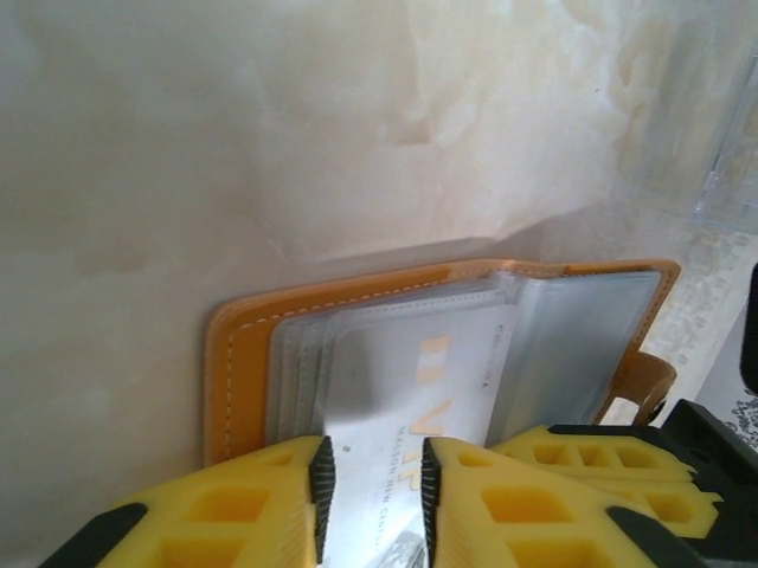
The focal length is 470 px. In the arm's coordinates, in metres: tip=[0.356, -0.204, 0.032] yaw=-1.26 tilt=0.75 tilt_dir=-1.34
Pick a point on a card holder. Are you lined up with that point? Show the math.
Card holder: at (225, 356)
Spot straight below the gripper: (356, 441)
Gap right in the image ≈ -0.020 m
Gap up in the image ≈ 0.027 m
Image right, in the arm's axes = (cos(yaw), sin(yaw)) = (cos(-1.26), sin(-1.26)) = (0.306, -0.952)
Image up, in the arm's axes = (-sin(yaw), cos(yaw)) = (0.952, 0.306)
Move = gap right × image right + gap up × image up = -0.020 × (0.306, -0.952) + 0.027 × (0.952, 0.306) = (0.020, 0.027) m
Target = tip + move = (0.356, -0.204) + (0.020, 0.027) = (0.376, -0.177) m
Length of the move = √(0.020² + 0.027²) = 0.034 m
Lined up (within 0.02 m)? 0.034 ≥ 0.02, so no
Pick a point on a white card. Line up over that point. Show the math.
White card: at (403, 392)
Spot straight below the gripper: (356, 441)
Gap right in the image ≈ 0.013 m
Gap up in the image ≈ 0.006 m
Image right, in the arm's axes = (cos(yaw), sin(yaw)) = (cos(-1.26), sin(-1.26)) = (0.306, -0.952)
Image up, in the arm's axes = (-sin(yaw), cos(yaw)) = (0.952, 0.306)
Move = gap right × image right + gap up × image up = 0.013 × (0.306, -0.952) + 0.006 × (0.952, 0.306) = (0.010, -0.011) m
Target = tip + move = (0.356, -0.204) + (0.010, -0.011) = (0.366, -0.215) m
Length of the move = √(0.010² + (-0.011)²) = 0.015 m
Lined up already (within 0.02 m)? 0.015 < 0.02, so yes
